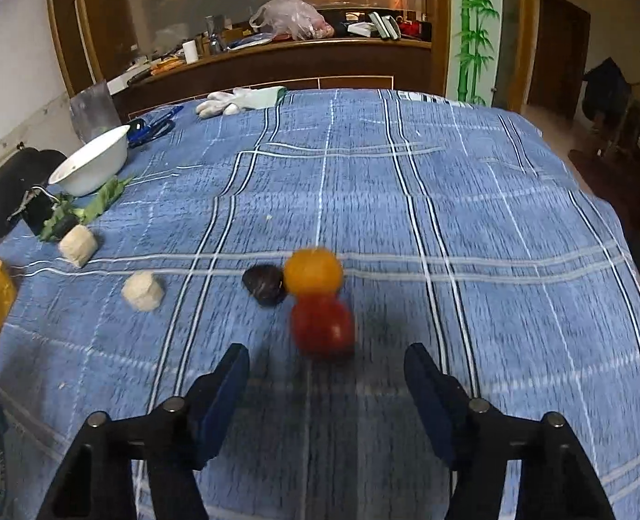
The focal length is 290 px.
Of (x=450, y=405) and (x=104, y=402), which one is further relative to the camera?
(x=104, y=402)

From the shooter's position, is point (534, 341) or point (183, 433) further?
point (534, 341)

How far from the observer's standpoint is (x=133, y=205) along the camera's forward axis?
0.755ft

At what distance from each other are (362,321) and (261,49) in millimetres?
716

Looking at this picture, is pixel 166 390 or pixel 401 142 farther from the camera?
pixel 401 142

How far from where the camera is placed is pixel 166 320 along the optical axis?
0.15 m

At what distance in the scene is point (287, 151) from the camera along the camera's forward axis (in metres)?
0.26

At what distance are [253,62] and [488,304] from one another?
74.2cm

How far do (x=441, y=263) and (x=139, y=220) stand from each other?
24.0 cm

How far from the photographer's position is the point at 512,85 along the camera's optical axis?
520 millimetres

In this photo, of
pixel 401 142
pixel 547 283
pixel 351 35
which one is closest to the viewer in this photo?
pixel 547 283

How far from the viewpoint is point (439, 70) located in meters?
0.55

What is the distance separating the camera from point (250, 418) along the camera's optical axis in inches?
4.27

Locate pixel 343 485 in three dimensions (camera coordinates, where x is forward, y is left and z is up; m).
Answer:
(0.086, -0.009, -0.088)

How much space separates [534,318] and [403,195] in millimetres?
126

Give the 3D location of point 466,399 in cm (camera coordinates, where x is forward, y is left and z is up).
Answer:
(7.0, -4.4, -4.1)

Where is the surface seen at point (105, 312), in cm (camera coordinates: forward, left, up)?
(15.1, 14.7, -3.3)

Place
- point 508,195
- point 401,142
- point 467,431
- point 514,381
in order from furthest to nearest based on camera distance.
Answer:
1. point 401,142
2. point 508,195
3. point 514,381
4. point 467,431

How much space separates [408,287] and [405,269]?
0.50 inches

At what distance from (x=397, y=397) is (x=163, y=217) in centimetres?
21.5

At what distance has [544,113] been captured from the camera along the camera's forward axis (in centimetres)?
245.3

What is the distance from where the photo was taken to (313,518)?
0.08 m

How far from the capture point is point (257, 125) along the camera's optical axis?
1.028 ft
